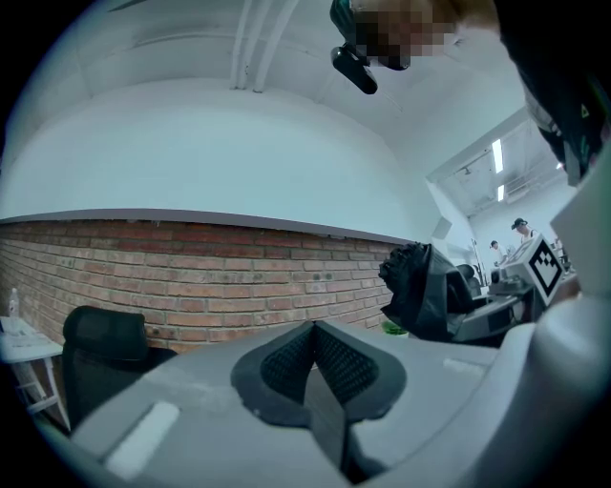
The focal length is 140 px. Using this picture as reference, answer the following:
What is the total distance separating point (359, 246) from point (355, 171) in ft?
1.75

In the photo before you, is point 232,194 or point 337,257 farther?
point 337,257

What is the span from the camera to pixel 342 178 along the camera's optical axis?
2.687 ft

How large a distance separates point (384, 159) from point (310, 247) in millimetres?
1326

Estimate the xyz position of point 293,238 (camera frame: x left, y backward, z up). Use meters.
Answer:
(0.072, -0.714, 0.036)

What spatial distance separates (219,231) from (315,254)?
473 millimetres

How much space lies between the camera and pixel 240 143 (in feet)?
1.98

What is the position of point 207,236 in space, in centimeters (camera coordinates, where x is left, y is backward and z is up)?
(43.4, -55.0, 4.0)

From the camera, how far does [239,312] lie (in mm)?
513

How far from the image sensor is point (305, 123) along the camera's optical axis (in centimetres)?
91.1

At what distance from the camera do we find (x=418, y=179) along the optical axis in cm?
118.7

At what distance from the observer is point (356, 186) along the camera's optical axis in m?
0.85

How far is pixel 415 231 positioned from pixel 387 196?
395 mm

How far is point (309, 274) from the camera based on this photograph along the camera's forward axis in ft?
2.25

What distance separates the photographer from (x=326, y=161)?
0.82 metres

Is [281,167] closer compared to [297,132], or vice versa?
[281,167]

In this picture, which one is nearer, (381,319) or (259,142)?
(259,142)

